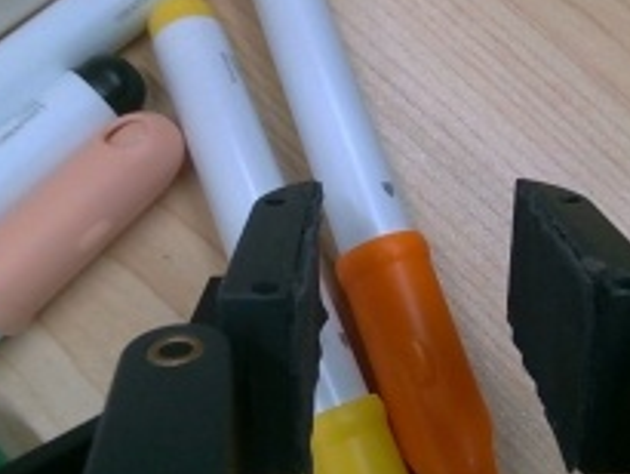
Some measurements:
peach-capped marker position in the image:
column 16, row 247
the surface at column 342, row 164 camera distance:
4.9 inches.
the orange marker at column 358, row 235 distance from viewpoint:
4.7 inches.
